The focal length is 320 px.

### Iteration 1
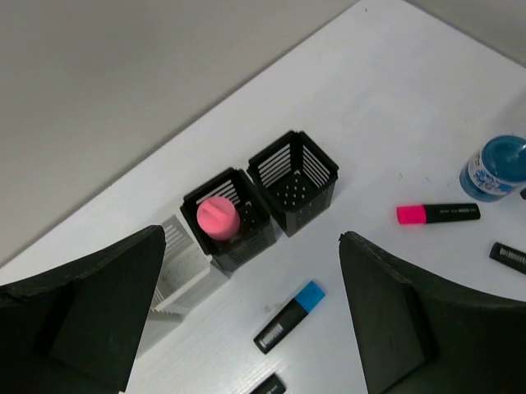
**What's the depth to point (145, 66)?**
411 millimetres

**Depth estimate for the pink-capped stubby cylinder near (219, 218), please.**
332 millimetres

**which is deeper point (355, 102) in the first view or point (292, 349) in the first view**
point (355, 102) in the first view


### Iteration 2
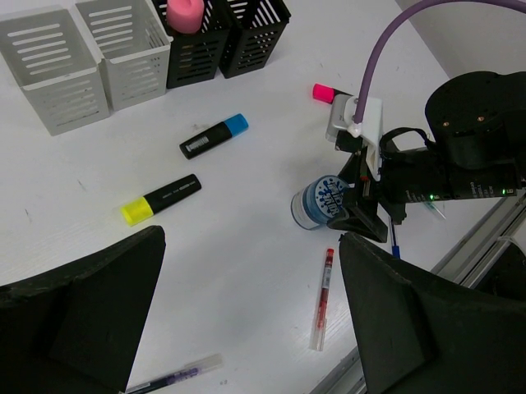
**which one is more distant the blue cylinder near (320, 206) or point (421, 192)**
the blue cylinder near (320, 206)

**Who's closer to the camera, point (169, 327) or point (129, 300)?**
point (129, 300)

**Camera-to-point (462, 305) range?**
62 millimetres

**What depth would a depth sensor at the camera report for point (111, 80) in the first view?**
394 millimetres


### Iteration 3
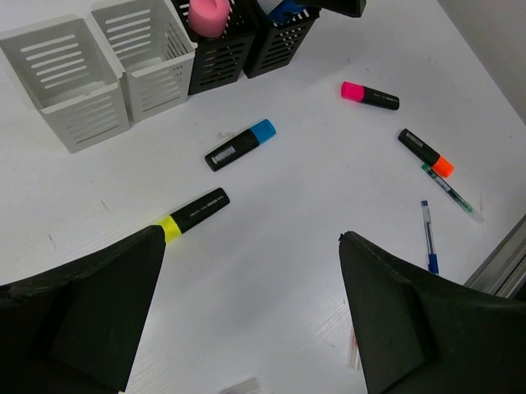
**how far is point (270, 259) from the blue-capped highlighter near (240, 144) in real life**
154 millimetres

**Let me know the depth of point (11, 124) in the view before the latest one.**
387 millimetres


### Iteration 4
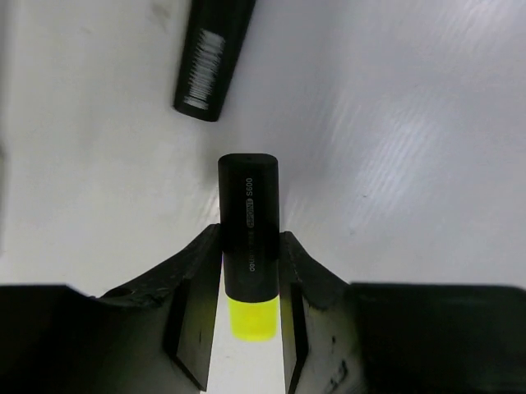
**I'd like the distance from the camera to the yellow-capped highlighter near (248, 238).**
140 millimetres

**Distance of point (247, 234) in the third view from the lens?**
415 millimetres


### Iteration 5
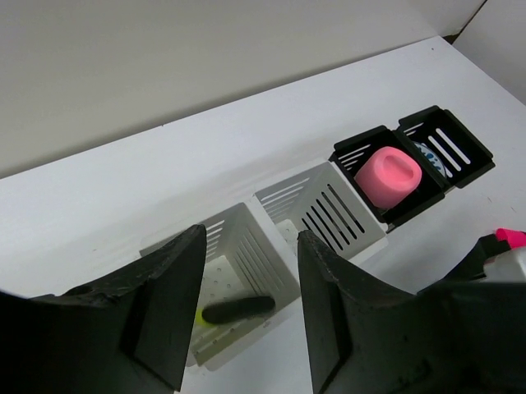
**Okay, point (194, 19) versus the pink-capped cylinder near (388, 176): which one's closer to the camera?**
the pink-capped cylinder near (388, 176)

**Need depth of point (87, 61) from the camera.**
263 millimetres

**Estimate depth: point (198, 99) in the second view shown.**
479 millimetres

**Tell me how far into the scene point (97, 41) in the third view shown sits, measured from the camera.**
307 millimetres


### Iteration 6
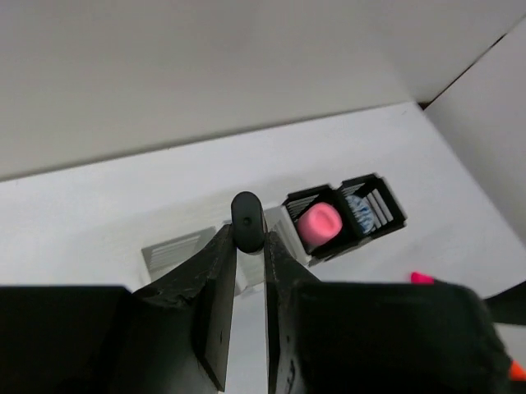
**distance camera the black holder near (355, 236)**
395 millimetres

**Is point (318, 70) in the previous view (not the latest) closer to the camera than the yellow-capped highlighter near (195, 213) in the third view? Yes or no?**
no

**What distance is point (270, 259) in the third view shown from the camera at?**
417 millimetres

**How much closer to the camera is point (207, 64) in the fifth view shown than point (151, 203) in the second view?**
53 millimetres

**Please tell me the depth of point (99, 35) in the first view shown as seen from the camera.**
346 millimetres

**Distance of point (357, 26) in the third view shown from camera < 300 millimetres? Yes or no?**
no

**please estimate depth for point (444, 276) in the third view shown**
493 millimetres

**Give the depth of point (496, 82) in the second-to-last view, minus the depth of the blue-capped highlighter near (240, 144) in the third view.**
253 millimetres

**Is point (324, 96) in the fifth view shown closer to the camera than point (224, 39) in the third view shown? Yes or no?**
no

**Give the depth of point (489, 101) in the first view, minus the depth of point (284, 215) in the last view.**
128 millimetres

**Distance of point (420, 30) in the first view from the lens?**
570 millimetres

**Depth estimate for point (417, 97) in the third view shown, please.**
564 millimetres

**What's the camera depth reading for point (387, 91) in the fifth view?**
519 millimetres

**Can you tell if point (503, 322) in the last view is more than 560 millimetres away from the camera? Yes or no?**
no

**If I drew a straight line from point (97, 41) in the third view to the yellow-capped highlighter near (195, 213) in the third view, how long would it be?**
202 millimetres

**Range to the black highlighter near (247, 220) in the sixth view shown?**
126 millimetres

